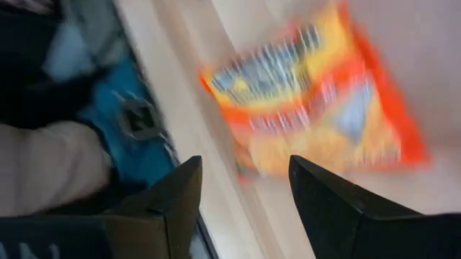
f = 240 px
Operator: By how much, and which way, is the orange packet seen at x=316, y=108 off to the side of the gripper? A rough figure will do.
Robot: right 5 cm
